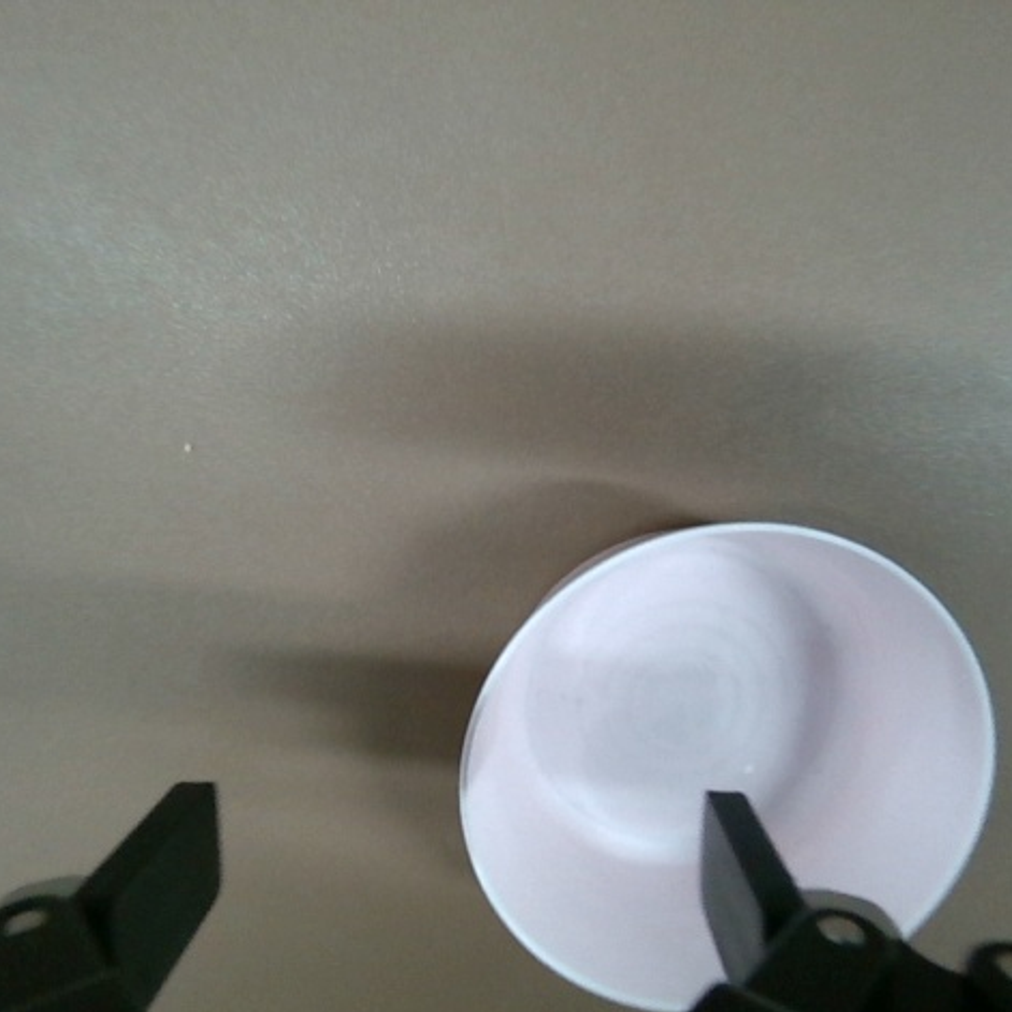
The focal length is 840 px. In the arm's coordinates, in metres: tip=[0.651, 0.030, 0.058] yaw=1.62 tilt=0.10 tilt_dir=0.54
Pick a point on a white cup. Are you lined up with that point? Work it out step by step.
White cup: at (761, 660)
Going straight down, the gripper lands at: (462, 791)
Error right in the picture ~ 0.076 m
Error up in the picture ~ 0.018 m
Picture right, in the arm's axes = (cos(yaw), sin(yaw)) = (cos(1.62), sin(1.62)) = (-0.049, 0.999)
Picture up, in the arm's axes = (-sin(yaw), cos(yaw)) = (-0.999, -0.049)
Move = error right * picture right + error up * picture up = 0.076 * (-0.049, 0.999) + 0.018 * (-0.999, -0.049) = (-0.022, 0.075) m
New position = tip + move = (0.651, 0.030) + (-0.022, 0.075) = (0.629, 0.105) m
Length of the move = sqrt((-0.022)**2 + 0.075**2) = 0.078 m
Lined up (within 0.02 m)? 0.078 >= 0.02, so no
